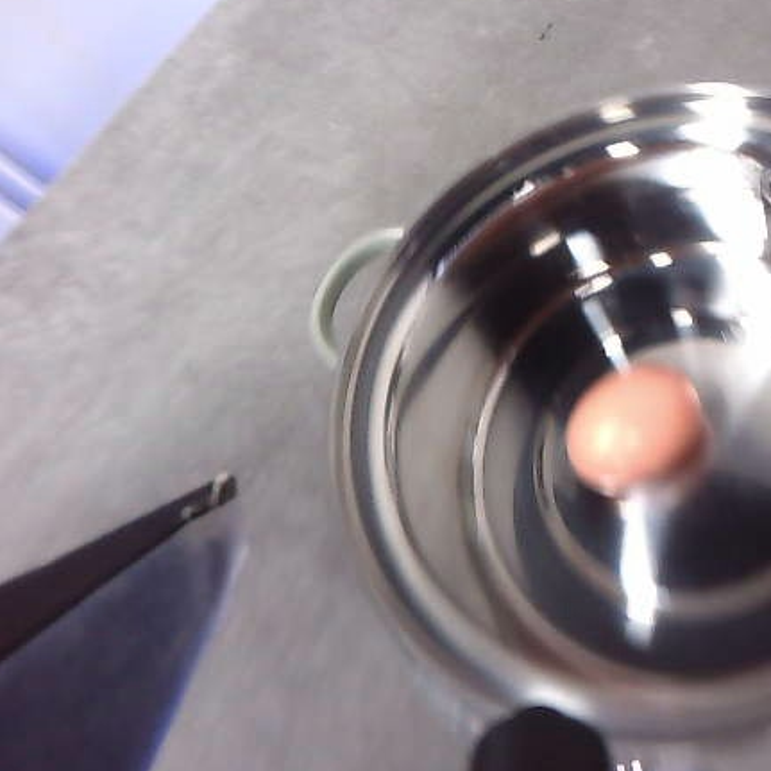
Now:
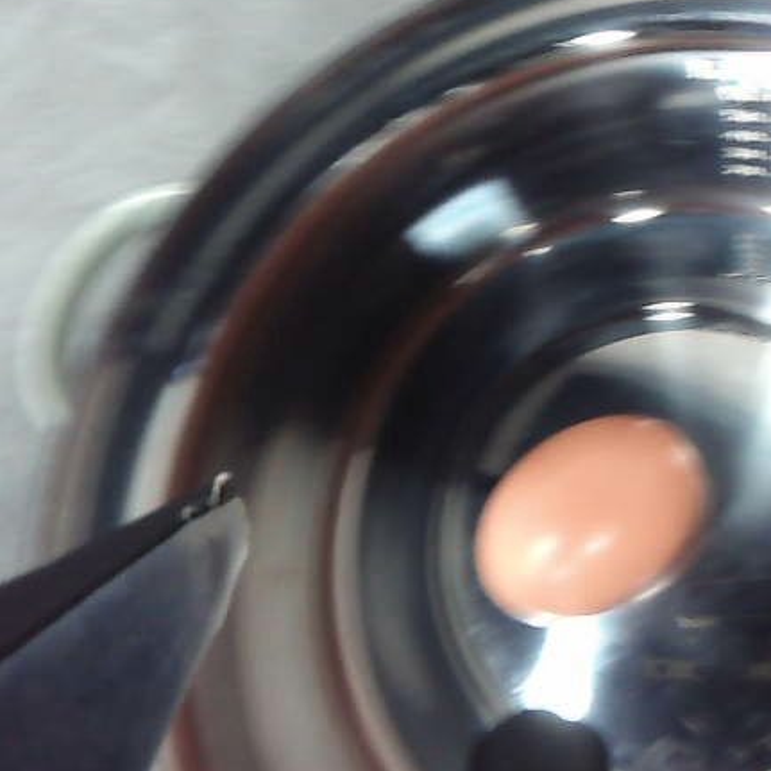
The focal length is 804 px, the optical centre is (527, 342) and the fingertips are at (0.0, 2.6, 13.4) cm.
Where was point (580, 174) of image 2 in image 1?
[626, 232]
